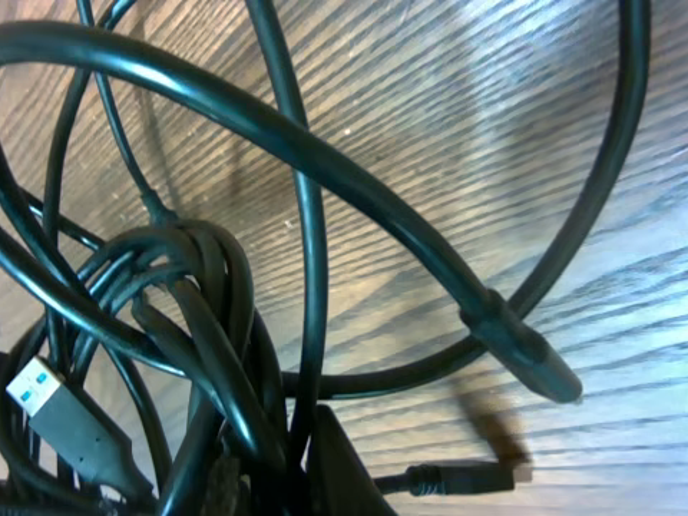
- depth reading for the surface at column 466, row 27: 11.0 centimeters
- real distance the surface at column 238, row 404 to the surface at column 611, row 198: 9.6 centimeters
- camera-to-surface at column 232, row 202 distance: 17.2 centimeters
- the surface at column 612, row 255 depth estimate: 11.9 centimeters
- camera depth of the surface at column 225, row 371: 7.5 centimeters
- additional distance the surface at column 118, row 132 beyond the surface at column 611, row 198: 6.6 centimeters
